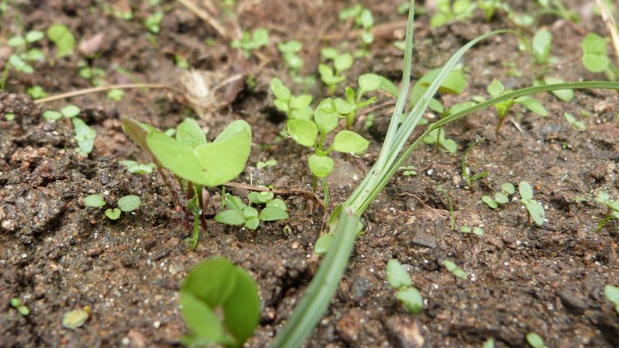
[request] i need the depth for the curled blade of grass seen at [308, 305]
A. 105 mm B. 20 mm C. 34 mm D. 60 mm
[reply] A
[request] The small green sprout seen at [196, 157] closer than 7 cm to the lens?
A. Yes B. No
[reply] B
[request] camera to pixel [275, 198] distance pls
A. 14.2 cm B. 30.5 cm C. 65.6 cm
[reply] A
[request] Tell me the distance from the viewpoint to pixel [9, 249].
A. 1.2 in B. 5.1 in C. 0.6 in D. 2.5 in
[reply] B
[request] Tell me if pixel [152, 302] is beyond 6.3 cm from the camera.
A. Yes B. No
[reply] A
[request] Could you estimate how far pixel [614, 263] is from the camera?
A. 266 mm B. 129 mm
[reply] B
